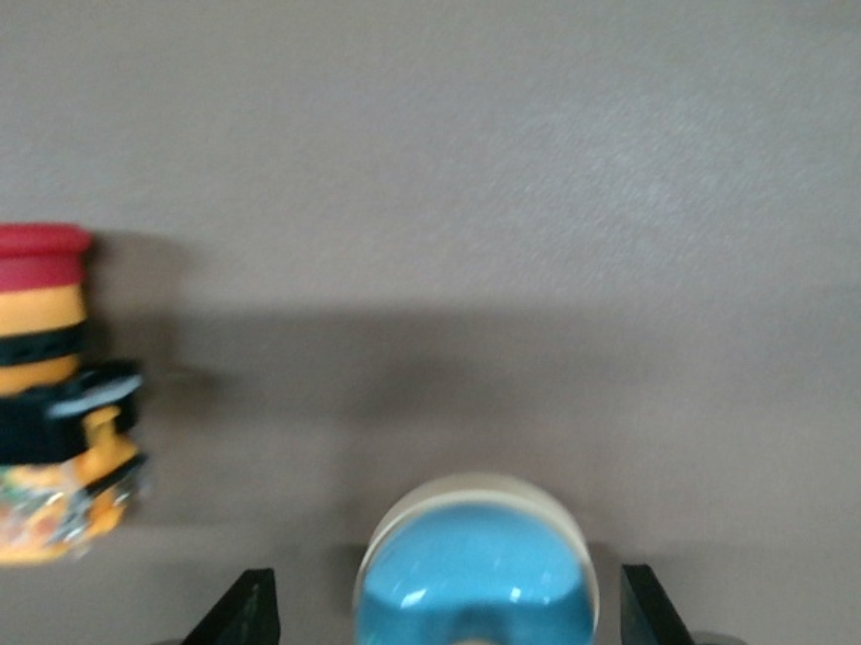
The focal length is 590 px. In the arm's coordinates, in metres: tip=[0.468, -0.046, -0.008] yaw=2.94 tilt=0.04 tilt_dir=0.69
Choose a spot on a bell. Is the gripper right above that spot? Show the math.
Bell: pixel (476, 597)
Where the gripper would land: (448, 577)
Gap right in the image: about 0.009 m
Gap up in the image: about 0.014 m, after correcting for the viewing angle (in raw pixels, the point is below the landing spot)
Image right, in the arm's axes = (cos(yaw), sin(yaw)) = (cos(2.94), sin(2.94)) = (-0.980, 0.200)
Image up, in the arm's axes = (-sin(yaw), cos(yaw)) = (-0.200, -0.980)
Move = gap right * image right + gap up * image up = 0.009 * (-0.980, 0.200) + 0.014 * (-0.200, -0.980) = (-0.012, -0.012) m
Target = tip + move = (0.468, -0.046) + (-0.012, -0.012) = (0.456, -0.058) m
Distance to move = sqrt((-0.012)^2 + (-0.012)^2) = 0.017 m
Lined up (within 0.02 m)? 0.017 < 0.02, so yes
